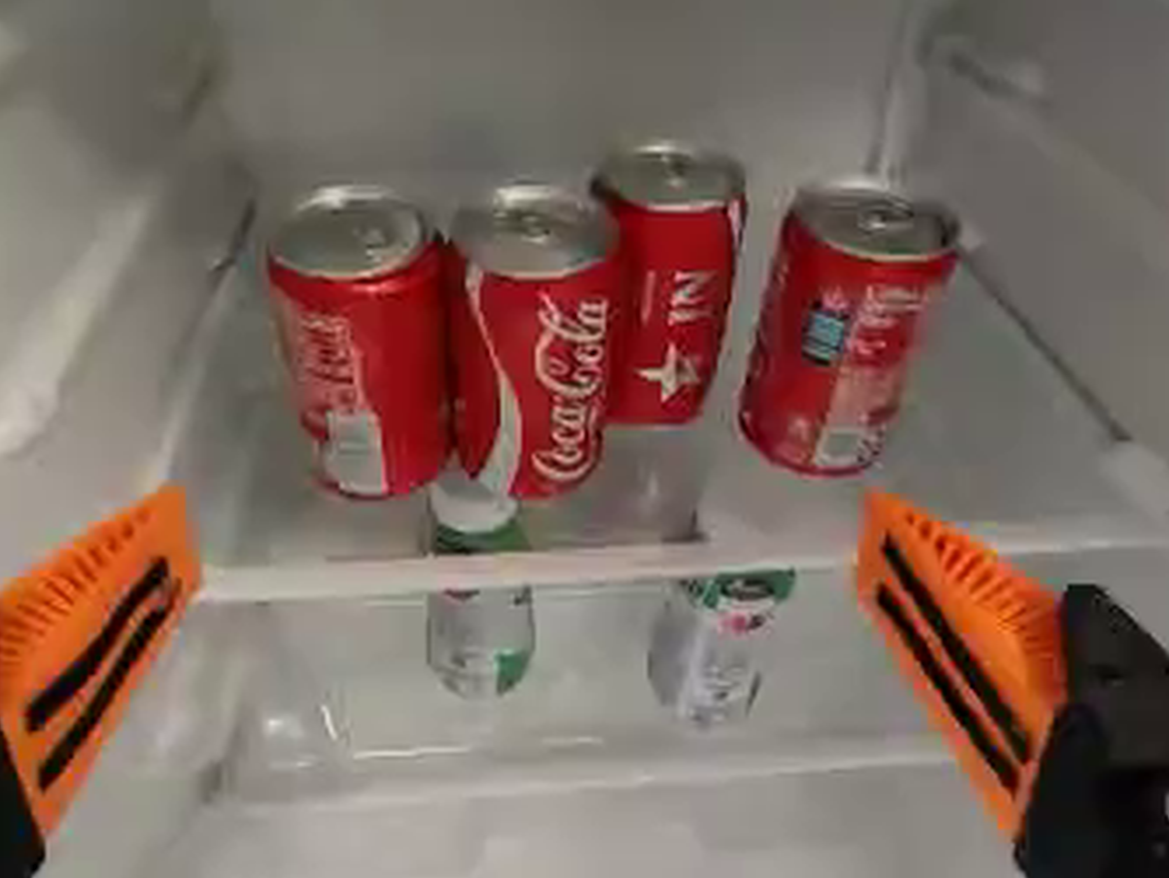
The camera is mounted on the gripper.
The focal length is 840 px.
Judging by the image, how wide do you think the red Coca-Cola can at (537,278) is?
5.7cm
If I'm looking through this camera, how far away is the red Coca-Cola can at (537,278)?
26.3cm
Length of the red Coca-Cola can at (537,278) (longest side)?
11.2cm
